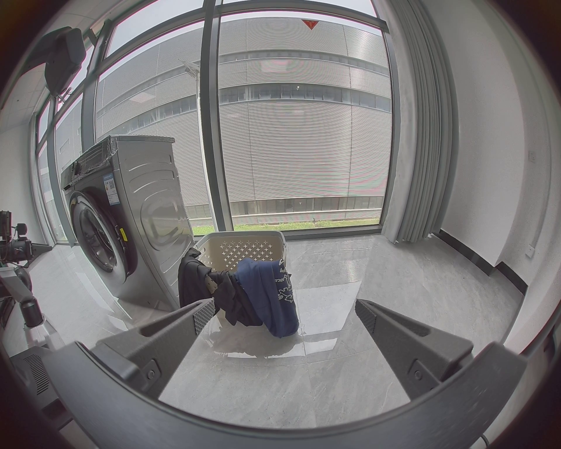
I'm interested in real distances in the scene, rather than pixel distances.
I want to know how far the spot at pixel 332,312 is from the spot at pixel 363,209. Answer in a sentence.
They're about 1.029 m apart.
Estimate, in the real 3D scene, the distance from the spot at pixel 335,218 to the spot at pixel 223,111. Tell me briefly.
Just about 1.279 m.
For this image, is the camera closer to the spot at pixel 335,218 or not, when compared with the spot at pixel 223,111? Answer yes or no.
No
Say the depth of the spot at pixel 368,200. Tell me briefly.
Roughly 1.287 m.
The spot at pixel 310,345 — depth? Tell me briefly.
Around 0.513 m.
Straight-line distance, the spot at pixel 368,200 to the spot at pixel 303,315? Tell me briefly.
Roughly 1.152 m.
